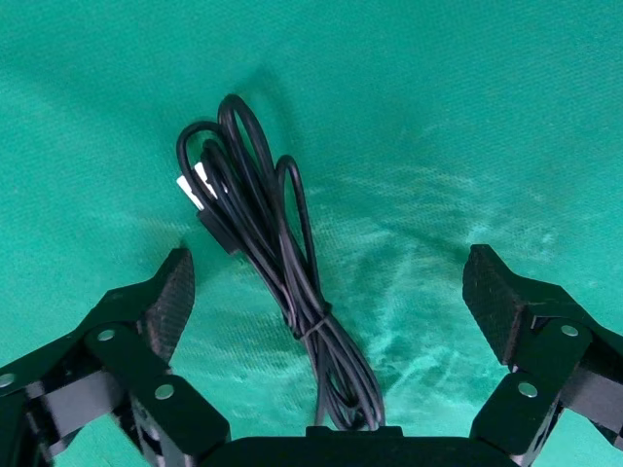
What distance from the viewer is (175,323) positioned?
4.96 inches

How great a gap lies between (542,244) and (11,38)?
18.7 cm

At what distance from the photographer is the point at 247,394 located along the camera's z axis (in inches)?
6.82

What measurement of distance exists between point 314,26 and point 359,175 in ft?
0.157

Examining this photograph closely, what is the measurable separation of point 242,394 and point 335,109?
4.64 inches

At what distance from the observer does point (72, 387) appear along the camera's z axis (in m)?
0.090

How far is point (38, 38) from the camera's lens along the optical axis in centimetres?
12.0

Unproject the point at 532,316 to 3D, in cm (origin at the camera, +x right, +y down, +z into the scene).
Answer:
(5.6, 2.1, 10.7)

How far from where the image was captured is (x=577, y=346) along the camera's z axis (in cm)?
9.4

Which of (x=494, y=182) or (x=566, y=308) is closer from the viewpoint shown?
(x=566, y=308)

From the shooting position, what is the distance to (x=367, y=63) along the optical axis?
0.130 m

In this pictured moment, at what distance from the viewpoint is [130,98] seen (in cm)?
12.8

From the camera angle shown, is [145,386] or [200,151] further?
[200,151]

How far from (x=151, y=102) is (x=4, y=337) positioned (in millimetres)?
105

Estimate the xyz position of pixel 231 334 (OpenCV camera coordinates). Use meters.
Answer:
(-0.031, 0.039, 0.162)

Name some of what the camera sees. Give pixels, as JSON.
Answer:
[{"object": "thinner bundled cable", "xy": [264, 224]}]

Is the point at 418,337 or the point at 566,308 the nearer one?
the point at 566,308

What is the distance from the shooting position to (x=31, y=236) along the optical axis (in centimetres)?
14.1
